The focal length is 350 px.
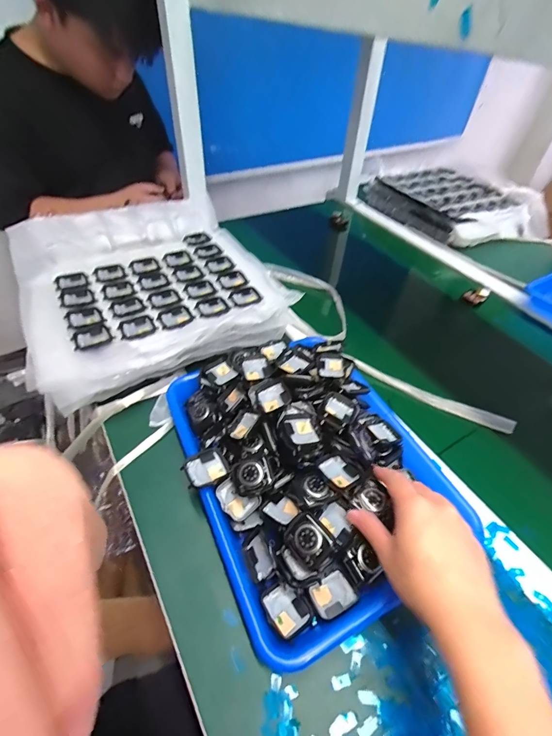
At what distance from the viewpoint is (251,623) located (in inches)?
12.02

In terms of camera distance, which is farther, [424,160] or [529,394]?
[424,160]

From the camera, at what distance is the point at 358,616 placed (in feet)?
0.996

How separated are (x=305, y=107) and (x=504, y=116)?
1.088 meters

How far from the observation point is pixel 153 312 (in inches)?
19.84

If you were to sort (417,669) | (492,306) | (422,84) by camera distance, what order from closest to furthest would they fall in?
(417,669) < (492,306) < (422,84)

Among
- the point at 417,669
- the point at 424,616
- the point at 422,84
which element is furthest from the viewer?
the point at 422,84

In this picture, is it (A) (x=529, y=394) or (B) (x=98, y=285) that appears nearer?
(B) (x=98, y=285)

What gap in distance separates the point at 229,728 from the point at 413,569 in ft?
0.625

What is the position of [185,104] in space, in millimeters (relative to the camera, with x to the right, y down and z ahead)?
(-155, -448, 601)

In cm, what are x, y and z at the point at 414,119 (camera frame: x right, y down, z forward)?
(58.8, -105.4, 149.6)

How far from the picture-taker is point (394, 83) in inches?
51.75

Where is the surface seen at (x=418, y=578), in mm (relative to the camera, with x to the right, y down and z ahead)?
(106, 157, 264)

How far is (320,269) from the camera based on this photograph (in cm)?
110.2

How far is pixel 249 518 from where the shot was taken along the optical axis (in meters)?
0.363

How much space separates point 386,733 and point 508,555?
198 mm

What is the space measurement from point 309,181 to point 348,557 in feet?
5.442

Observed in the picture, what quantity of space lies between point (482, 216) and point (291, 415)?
70.6 centimetres

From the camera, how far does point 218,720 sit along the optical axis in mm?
280

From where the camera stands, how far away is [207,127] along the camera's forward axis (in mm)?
1113

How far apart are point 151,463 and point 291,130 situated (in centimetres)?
145.3

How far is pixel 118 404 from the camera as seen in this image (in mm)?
451

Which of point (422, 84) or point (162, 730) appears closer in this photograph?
point (162, 730)
